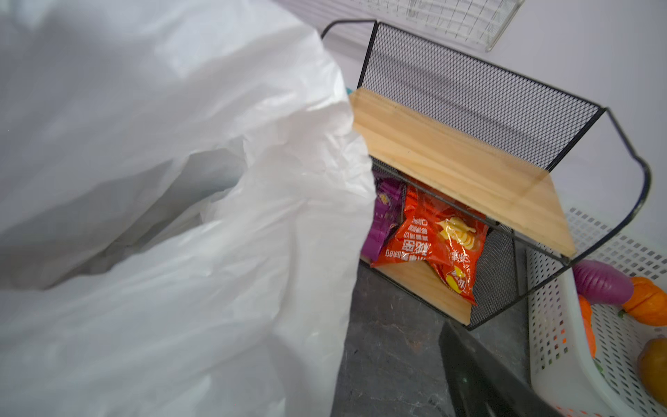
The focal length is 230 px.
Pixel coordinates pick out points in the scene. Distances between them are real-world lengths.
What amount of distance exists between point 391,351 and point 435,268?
0.117 meters

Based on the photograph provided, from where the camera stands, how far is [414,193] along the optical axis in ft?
1.059

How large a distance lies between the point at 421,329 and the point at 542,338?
0.473 ft

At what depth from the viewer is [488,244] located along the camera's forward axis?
36.8 cm

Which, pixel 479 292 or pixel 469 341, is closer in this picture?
pixel 469 341

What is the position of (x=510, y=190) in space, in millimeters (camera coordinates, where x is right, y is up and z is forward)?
(189, 10, 255)

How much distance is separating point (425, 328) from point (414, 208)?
148 millimetres

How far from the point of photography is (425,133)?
1.006 feet

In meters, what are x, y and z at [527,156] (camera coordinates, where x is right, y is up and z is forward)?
(0.259, 0.057, 0.319)

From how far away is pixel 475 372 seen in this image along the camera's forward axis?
0.072 m

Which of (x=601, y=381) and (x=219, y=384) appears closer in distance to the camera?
(x=219, y=384)

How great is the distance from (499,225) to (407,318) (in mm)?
163

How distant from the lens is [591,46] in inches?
13.00

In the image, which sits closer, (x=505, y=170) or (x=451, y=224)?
(x=505, y=170)

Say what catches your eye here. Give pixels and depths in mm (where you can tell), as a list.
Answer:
- orange-red packet (433, 245): 309 mm
- rack (469, 94)

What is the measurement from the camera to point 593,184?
0.414 metres

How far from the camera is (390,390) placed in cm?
25.4

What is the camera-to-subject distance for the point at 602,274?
35.8cm
